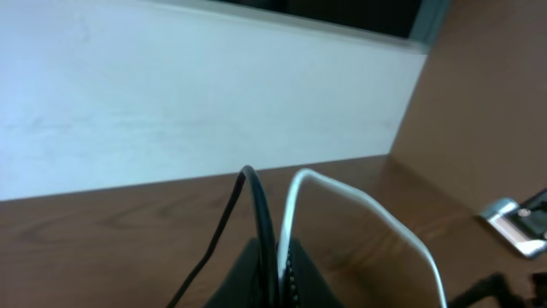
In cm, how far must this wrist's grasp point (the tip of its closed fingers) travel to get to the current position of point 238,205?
52.2

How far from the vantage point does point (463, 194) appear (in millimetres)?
806

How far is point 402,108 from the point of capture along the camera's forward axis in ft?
3.036

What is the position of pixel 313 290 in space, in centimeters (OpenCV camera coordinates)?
(0.8, 3.0, 6.2)

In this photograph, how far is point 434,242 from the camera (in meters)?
0.629

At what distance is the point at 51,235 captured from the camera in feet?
1.458

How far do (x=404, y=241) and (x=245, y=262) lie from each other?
2.084ft

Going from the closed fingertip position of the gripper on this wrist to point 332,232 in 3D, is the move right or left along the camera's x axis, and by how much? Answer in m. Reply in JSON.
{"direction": "right", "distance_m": 0.123}

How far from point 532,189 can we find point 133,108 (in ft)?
3.033

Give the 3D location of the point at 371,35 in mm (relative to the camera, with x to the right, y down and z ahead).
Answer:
(257, -319, 742)

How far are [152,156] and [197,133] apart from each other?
0.105 metres

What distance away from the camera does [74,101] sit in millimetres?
473

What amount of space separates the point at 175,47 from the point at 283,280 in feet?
1.722

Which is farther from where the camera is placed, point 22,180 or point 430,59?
point 430,59

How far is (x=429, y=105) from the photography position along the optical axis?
2.844ft

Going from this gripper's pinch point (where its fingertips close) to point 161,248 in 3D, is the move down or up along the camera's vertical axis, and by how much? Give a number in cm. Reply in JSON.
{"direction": "down", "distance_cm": 12.6}

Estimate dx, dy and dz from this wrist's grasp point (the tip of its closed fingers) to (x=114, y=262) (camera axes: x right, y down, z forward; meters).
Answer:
(-0.250, 0.134, 0.332)

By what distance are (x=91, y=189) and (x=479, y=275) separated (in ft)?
2.658

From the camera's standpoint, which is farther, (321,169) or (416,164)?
(416,164)

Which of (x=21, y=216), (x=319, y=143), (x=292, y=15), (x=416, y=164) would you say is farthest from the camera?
(x=416, y=164)

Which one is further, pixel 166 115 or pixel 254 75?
pixel 254 75

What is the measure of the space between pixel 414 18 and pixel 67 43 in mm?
896

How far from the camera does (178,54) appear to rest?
1.694ft

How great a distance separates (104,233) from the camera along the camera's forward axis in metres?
0.470

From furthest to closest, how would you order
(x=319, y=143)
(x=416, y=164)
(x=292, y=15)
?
(x=416, y=164), (x=319, y=143), (x=292, y=15)

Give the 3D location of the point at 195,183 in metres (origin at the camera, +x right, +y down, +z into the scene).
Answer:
(-0.185, 0.067, 0.641)

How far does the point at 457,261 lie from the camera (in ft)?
1.926
